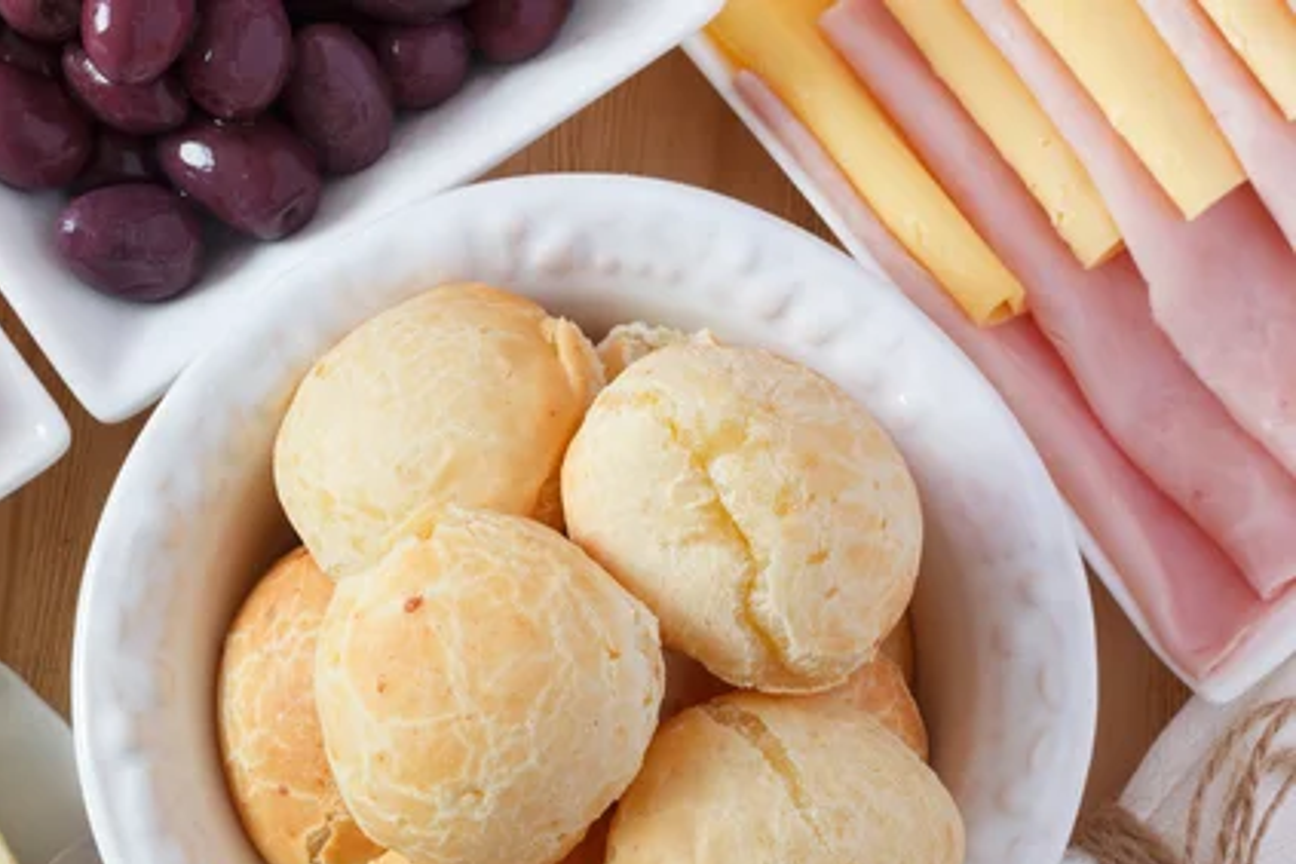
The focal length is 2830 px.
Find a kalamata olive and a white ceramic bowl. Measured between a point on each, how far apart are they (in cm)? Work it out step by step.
Kalamata olive: at (246, 173), depth ≈ 49.5 cm
White ceramic bowl: at (240, 528), depth ≈ 45.8 cm
Difference in the image plane ≈ 6.3 cm
Depth difference = 49.5 - 45.8 = 3.7 cm
Distance = √(difference in the image plane² + depth difference²) = √(6.3² + 3.7²) = 7.3 cm
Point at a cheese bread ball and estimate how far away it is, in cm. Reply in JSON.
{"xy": [485, 693], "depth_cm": 39.4}
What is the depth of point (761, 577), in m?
0.40
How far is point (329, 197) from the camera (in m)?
0.52
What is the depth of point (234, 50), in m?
0.49
